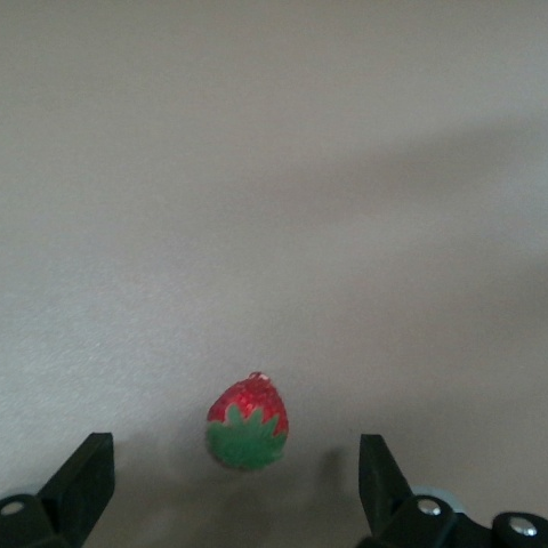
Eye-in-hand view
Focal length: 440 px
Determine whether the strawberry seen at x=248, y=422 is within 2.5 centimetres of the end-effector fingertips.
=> yes
